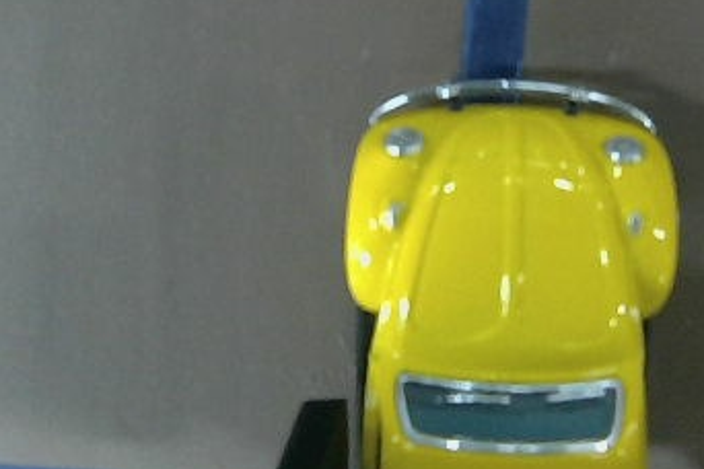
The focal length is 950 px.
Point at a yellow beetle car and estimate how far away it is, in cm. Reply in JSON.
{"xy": [513, 200], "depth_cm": 12.9}
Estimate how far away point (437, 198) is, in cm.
13.0
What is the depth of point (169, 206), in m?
0.160
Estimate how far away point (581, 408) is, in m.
0.124
